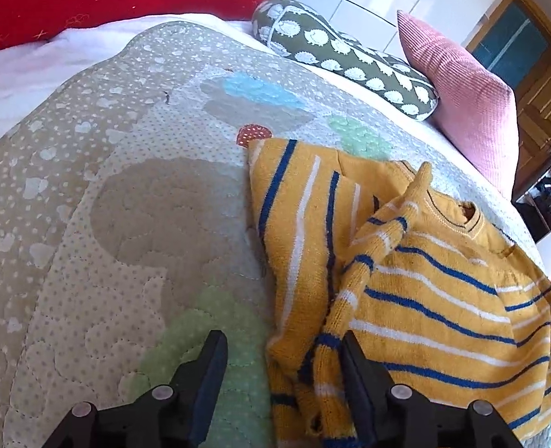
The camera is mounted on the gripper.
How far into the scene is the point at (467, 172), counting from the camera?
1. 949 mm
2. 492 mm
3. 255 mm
2
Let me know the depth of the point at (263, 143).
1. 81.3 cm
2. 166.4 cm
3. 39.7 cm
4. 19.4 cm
4
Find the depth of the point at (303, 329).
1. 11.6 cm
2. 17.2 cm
1
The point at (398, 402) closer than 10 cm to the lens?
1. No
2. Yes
2
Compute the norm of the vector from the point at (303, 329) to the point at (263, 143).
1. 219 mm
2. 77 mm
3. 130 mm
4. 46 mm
3
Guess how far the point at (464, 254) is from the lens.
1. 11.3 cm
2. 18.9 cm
2
